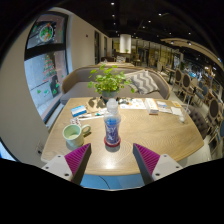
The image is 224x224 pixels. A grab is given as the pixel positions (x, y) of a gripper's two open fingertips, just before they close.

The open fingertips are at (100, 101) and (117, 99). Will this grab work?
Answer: No

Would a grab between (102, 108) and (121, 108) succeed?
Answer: Yes

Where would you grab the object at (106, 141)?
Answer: [[102, 110], [122, 107]]

